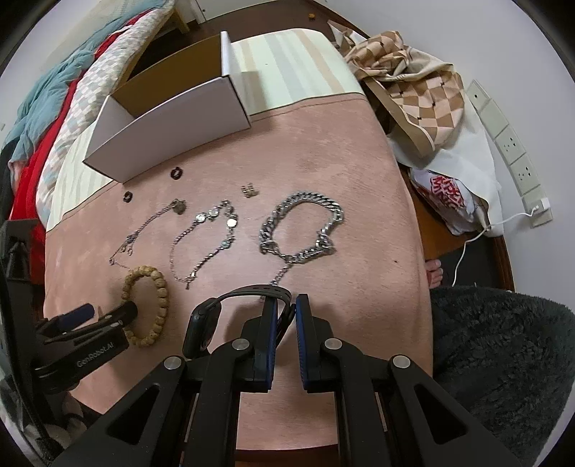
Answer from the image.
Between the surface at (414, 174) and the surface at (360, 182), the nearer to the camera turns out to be the surface at (360, 182).
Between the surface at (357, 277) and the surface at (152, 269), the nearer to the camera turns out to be the surface at (357, 277).
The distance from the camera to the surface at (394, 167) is 17.0 cm.
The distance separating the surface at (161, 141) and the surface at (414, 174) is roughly 60.4 cm.
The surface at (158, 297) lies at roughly 17.5 cm from the camera.
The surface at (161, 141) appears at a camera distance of 17.8 cm.
